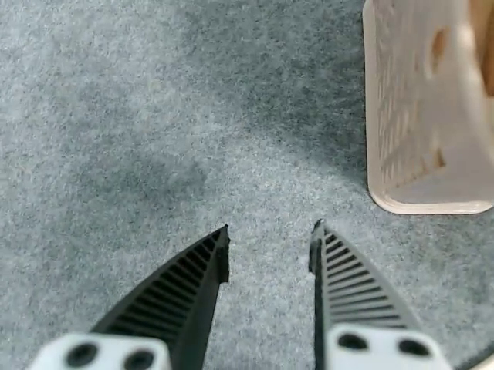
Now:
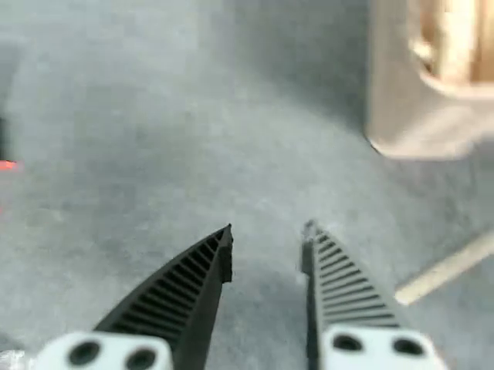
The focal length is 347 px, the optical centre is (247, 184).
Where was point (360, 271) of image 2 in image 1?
on the gripper
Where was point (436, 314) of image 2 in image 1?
out of view
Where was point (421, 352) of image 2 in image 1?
on the gripper
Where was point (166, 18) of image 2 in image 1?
[115, 26]
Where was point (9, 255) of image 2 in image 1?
out of view
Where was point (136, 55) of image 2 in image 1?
[78, 71]
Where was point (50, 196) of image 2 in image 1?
out of view
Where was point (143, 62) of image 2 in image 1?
[87, 80]
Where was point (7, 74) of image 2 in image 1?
out of view
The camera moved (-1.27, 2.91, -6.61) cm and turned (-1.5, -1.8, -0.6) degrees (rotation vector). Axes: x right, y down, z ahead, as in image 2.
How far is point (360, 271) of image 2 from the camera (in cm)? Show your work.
In image 1: it moves with the camera, so can't triangulate
Estimated depth ≈ 10.0 cm
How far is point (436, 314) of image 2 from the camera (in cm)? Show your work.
In image 1: out of view, so can't triangulate
Estimated depth ≈ 24.5 cm
